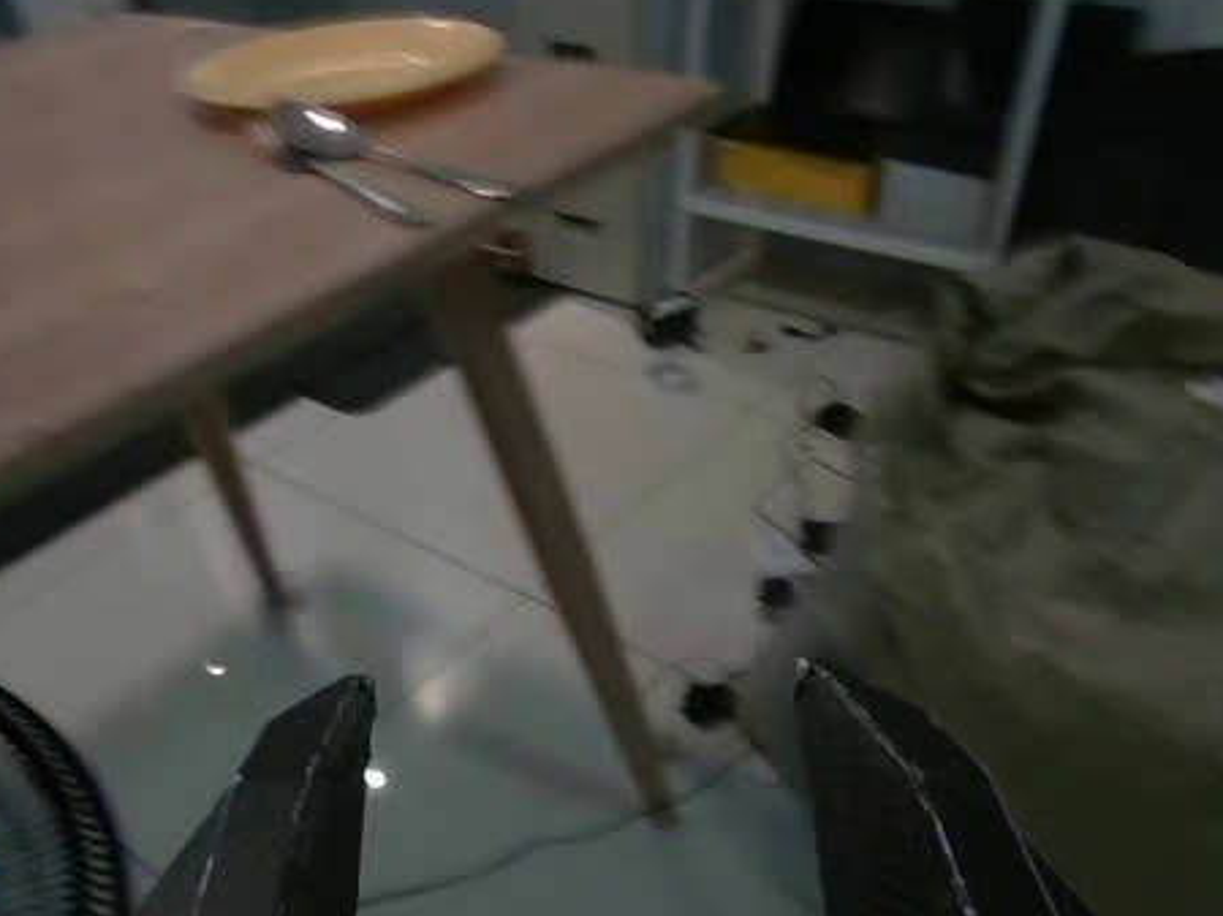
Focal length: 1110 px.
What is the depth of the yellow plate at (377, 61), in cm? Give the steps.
Real size ≈ 22.0 cm
Edge pixels: (187, 72), (502, 55)
Apparent size = √((502 - 187)² + (72 - 55)²) = 315 px
Distance from the camera = focal length · real size / apparent size = 1110 · 22.0 / 315 = 77.5 cm
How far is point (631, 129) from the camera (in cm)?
61.3
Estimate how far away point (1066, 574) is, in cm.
75.9
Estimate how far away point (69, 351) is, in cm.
45.5
